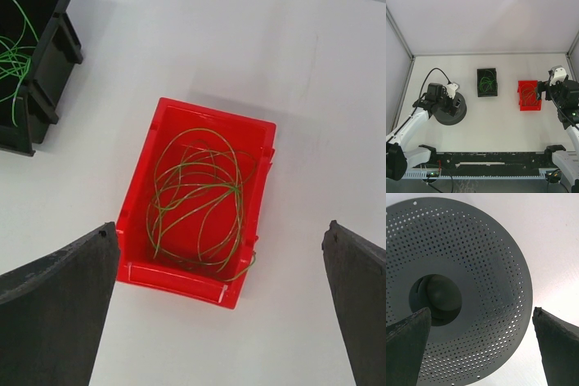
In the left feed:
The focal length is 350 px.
What's the actual width across the red box at (178, 278)? 0.119 m.
Camera-to-black box at (51, 59) range? 0.383 m.
whats closer to the camera the red box at (178, 278) or the white counter at (366, 116) The red box.
I'd like the real length of the red box at (178, 278), please. 0.178 m.
